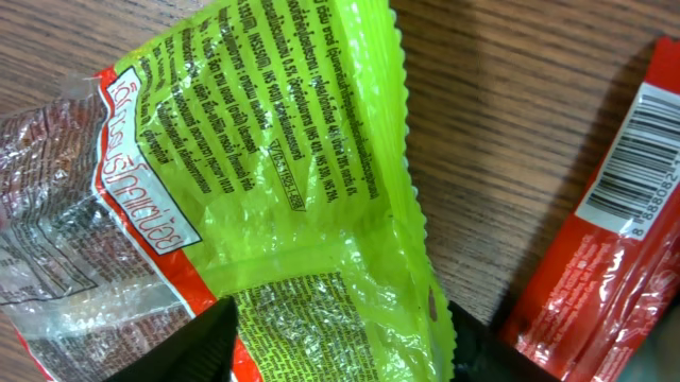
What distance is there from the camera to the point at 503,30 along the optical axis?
81 mm

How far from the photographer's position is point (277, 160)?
0.09m

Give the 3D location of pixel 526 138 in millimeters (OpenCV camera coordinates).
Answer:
(49, -13, 88)

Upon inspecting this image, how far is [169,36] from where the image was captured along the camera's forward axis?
3.45 inches

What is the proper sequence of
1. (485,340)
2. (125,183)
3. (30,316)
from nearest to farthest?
1. (485,340)
2. (125,183)
3. (30,316)

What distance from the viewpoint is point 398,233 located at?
0.310 ft

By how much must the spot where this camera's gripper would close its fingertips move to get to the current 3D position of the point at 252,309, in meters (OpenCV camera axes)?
(-0.026, 0.002, 0.011)

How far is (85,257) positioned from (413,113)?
0.10 m

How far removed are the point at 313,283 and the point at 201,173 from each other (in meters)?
0.04

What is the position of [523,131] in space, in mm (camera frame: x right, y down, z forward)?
(48, -15, 88)

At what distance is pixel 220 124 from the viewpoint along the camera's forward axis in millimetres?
84

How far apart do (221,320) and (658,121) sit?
4.36 inches

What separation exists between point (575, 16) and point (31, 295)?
0.17 metres

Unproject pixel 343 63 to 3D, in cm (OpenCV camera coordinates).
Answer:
(0.2, -2.9, 8.0)

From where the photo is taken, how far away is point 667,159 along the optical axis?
3.04 inches

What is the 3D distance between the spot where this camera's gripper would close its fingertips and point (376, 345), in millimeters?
20

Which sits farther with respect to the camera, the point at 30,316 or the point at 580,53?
the point at 30,316

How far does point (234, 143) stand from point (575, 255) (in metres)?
0.09

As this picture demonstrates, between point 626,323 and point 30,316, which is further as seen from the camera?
point 30,316

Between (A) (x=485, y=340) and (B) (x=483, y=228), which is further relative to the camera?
(B) (x=483, y=228)

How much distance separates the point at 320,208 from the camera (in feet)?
0.31

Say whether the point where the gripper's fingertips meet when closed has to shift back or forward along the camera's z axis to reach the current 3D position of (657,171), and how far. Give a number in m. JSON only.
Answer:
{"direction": "back", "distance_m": 0.017}

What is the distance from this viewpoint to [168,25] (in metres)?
0.10

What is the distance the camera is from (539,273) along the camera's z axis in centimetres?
9.6

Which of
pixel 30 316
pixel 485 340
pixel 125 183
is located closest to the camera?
pixel 485 340

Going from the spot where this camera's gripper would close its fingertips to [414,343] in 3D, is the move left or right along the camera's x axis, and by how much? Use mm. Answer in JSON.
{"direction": "right", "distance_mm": 23}

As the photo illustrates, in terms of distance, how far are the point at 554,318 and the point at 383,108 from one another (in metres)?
0.07
